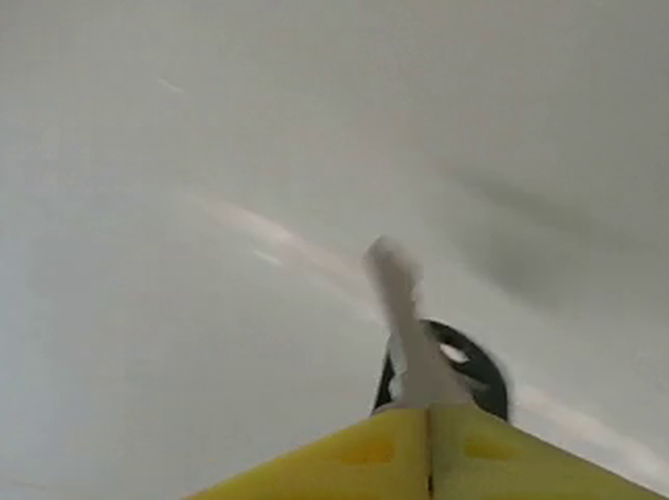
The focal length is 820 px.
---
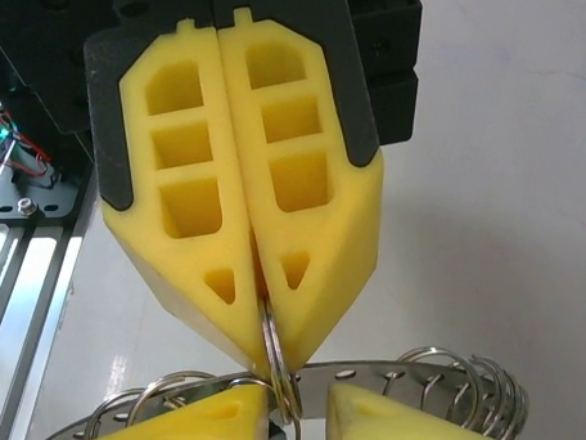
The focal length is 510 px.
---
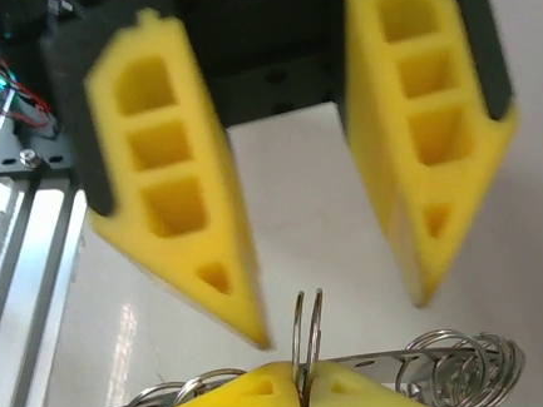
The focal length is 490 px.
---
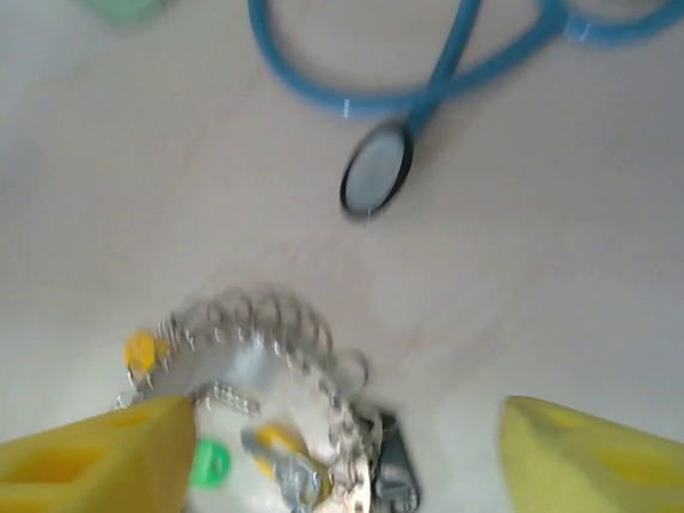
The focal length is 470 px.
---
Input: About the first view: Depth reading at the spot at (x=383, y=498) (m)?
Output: 0.073 m.
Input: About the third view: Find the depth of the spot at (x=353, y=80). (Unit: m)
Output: 0.114 m.
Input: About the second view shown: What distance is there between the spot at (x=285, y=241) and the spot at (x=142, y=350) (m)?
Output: 0.261 m.
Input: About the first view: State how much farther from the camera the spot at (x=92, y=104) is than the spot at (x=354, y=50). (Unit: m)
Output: 0.025 m.
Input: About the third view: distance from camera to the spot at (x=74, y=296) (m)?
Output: 0.315 m.
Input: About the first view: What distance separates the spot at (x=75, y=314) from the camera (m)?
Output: 0.194 m.
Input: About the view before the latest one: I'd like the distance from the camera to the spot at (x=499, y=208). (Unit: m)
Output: 0.331 m.
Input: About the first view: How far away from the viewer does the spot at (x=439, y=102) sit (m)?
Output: 0.150 m.
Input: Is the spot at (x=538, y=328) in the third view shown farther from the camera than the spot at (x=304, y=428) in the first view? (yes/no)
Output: Yes.
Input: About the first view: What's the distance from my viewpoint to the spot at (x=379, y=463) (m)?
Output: 0.080 m.
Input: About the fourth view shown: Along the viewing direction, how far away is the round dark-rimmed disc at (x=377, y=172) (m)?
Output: 0.213 m.
